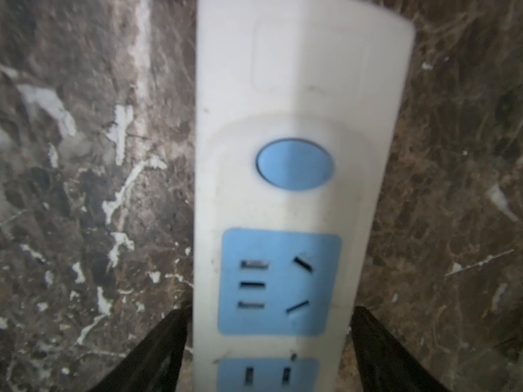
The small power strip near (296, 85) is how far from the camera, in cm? approx. 5.2 cm
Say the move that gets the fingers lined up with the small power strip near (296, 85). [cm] 0.8 cm to the right; 8.6 cm up
